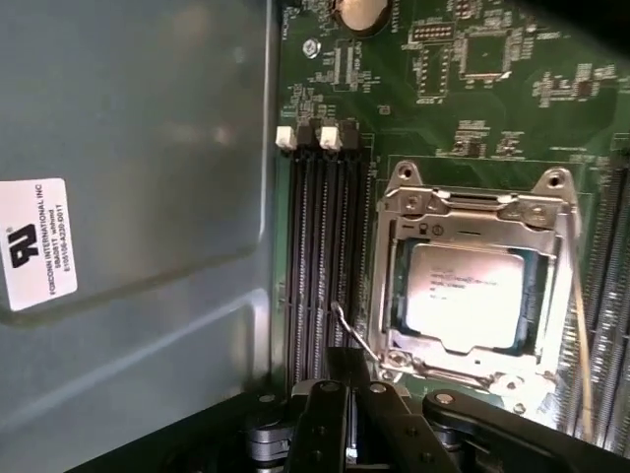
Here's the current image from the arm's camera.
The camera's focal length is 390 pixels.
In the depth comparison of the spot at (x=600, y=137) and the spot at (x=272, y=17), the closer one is the spot at (x=600, y=137).
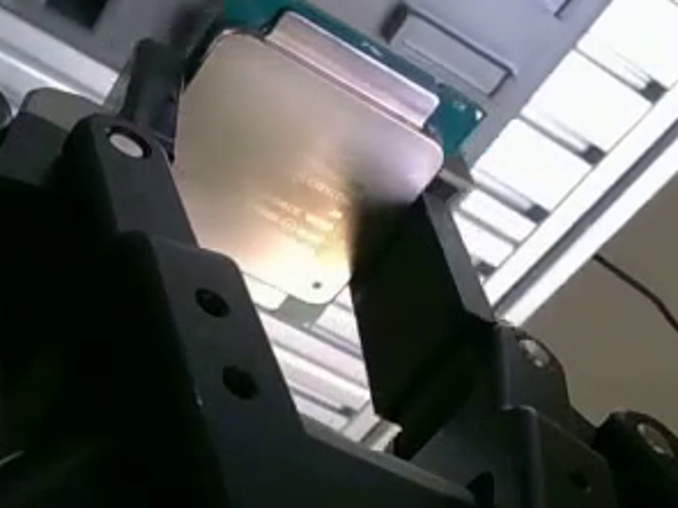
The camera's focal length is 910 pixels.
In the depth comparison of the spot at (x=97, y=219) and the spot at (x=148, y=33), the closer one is the spot at (x=97, y=219).
